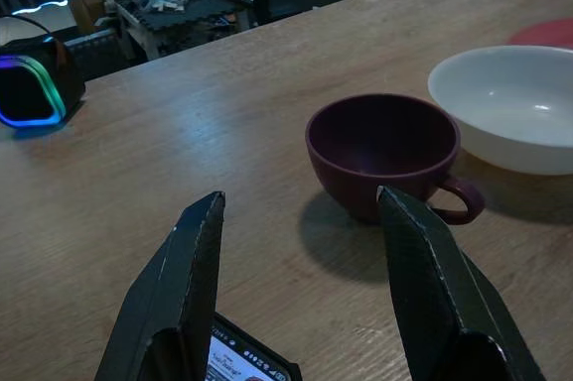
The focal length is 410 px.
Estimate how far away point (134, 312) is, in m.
0.069
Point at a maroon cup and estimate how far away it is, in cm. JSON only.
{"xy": [369, 142], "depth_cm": 30.5}
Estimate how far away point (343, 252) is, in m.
0.263
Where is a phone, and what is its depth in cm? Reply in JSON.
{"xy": [241, 365], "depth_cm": 20.1}
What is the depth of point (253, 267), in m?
0.262
